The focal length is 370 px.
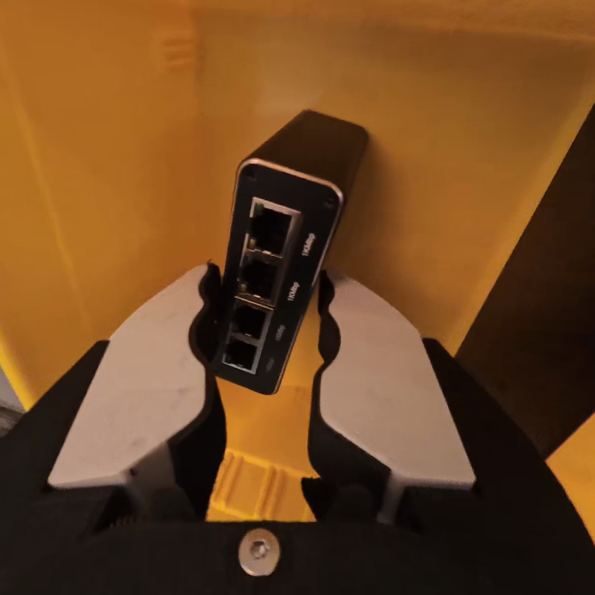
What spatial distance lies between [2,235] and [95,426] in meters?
0.052

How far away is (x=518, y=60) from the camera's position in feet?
0.381

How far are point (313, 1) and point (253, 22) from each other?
0.121 feet

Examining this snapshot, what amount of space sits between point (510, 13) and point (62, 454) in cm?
13.1

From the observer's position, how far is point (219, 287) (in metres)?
0.123

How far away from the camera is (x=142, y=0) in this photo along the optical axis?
10.1cm

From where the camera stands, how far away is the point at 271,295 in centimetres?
11.2

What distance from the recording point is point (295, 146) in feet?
0.334

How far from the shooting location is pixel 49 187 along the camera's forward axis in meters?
0.090

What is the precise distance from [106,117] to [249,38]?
0.195 feet

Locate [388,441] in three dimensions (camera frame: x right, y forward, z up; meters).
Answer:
(0.016, 0.070, -0.027)

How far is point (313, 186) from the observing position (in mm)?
91

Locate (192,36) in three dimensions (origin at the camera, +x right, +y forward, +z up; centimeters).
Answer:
(-3.8, 12.8, 9.3)

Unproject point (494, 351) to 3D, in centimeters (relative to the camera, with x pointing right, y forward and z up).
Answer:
(7.1, 14.1, -2.0)

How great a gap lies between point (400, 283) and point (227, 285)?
0.087m

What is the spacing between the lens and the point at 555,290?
0.366 feet

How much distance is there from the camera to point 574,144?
0.121m
